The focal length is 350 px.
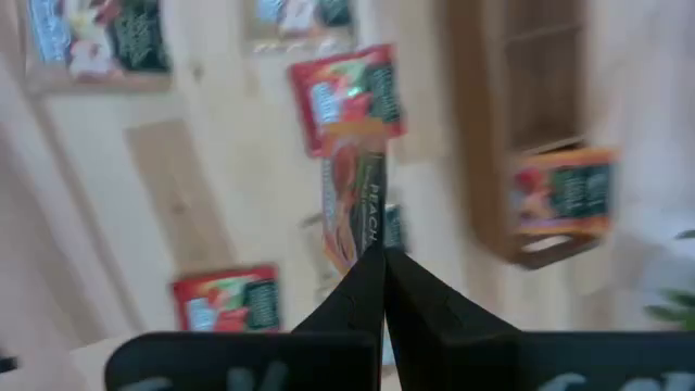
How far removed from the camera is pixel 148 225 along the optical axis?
0.24 m

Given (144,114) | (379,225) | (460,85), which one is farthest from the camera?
(460,85)

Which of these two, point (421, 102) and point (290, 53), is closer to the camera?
point (290, 53)

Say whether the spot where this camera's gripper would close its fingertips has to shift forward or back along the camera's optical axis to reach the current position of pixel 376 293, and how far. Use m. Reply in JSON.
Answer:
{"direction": "back", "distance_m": 0.035}

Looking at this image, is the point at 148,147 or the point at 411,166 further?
the point at 411,166

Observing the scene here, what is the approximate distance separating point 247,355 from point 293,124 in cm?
22.3

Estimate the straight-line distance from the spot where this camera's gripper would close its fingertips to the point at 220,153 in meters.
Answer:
0.17

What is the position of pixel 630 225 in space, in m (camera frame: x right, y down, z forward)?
(0.286, 0.028, 0.355)

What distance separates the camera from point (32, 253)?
0.735 feet

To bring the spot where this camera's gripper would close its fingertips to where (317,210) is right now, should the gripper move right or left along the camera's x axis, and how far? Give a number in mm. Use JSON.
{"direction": "left", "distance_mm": 34}

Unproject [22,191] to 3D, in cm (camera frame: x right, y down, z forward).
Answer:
(-20.1, -0.4, 21.5)

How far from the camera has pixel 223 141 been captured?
23.8 centimetres

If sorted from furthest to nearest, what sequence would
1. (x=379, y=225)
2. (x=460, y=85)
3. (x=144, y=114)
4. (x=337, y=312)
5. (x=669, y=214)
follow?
(x=669, y=214)
(x=460, y=85)
(x=144, y=114)
(x=379, y=225)
(x=337, y=312)

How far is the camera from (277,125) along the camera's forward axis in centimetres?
24.5

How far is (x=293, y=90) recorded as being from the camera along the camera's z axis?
241 mm

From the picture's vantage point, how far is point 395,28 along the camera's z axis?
0.819ft

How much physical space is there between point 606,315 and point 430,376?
1.386 feet

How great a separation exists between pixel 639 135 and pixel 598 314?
7.47 inches

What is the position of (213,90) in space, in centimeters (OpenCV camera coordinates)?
(-8.8, -7.0, 22.9)

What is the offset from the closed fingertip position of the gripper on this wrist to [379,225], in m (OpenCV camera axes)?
(0.001, -0.008, 0.021)

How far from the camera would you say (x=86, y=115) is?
21.4 cm

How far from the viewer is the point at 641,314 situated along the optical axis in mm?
388

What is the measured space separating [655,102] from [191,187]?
410mm

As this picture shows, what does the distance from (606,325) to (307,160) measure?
0.38 m

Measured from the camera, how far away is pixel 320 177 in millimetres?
260

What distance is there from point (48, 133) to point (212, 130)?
0.309ft

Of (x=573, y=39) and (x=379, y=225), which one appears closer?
(x=379, y=225)
